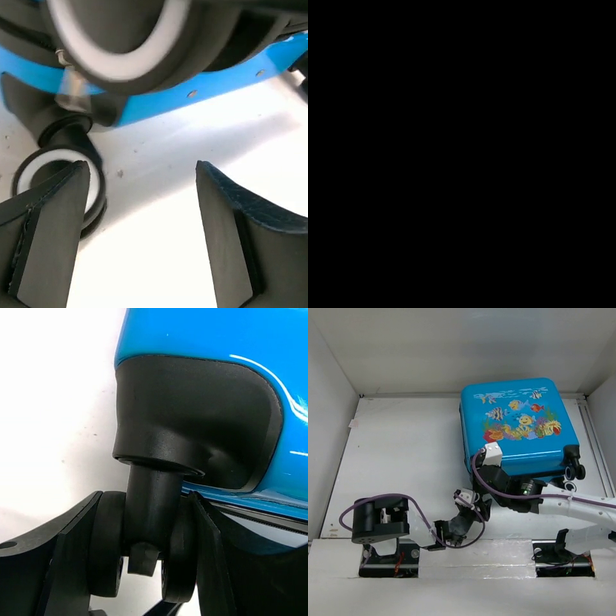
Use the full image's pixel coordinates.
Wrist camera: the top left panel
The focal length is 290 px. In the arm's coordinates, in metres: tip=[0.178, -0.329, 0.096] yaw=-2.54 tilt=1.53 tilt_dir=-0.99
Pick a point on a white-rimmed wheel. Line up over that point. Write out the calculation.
White-rimmed wheel: pixel (44, 170)
Going straight down, the gripper lands at: (107, 222)
Gap right in the image ≈ -0.048 m
Gap up in the image ≈ 0.011 m
Image right, in the arm's axes = (cos(yaw), sin(yaw)) = (cos(-2.54), sin(-2.54)) = (-0.824, -0.566)
Image up, in the arm's axes = (-sin(yaw), cos(yaw)) = (0.566, -0.824)
Move = gap right · image right + gap up · image up = -0.048 · (-0.824, -0.566) + 0.011 · (0.566, -0.824) = (0.046, 0.018) m
New position = tip + move = (0.178, -0.329) + (0.046, 0.018) = (0.224, -0.311) m
Length of the move = √(0.046² + 0.018²) = 0.049 m
Lined up before the move (within 0.02 m)? 0.049 ≥ 0.02, so no
